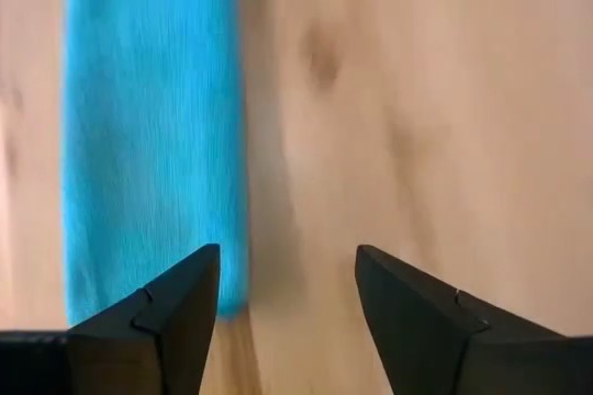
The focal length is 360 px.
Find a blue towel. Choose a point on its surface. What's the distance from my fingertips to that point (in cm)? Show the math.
Where the fingertips would meet: pixel (294, 263), depth ≈ 11.0 cm
Blue towel: pixel (155, 202), depth ≈ 18.9 cm
Forward = object depth - fingertip depth = 18.9 - 11.0 = 7.9 cm
Right of the fingertips ≈ -6.7 cm
Down from the fingertips ≈ -1.8 cm
Straight-line distance = √(forward² + right² + down²) = √(7.9² + (-6.7)² + (-1.8)²) = 10.5 cm
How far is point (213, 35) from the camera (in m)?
0.196
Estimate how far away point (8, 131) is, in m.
0.214
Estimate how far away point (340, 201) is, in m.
0.189
